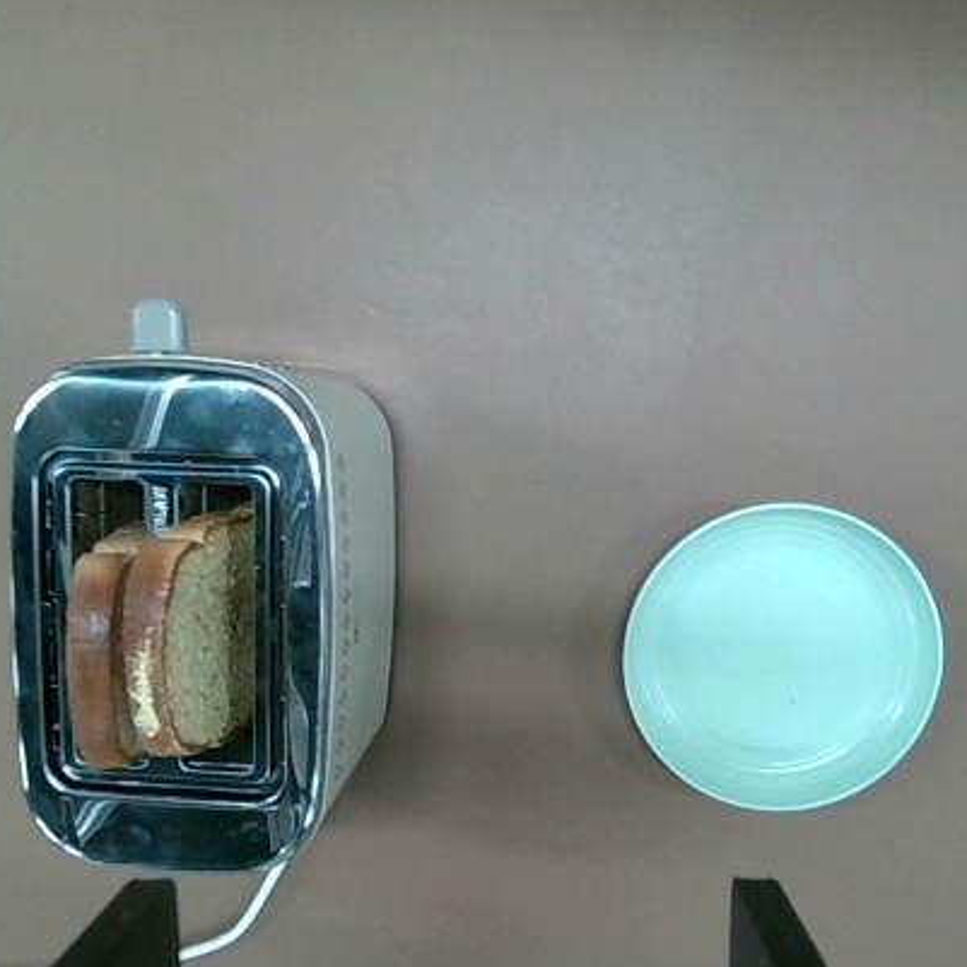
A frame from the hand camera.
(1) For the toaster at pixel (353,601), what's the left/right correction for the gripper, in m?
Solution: 0.074 metres left
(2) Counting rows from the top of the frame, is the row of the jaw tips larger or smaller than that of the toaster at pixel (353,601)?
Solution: larger
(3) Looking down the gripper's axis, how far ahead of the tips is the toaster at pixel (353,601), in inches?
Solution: about 12.5 inches
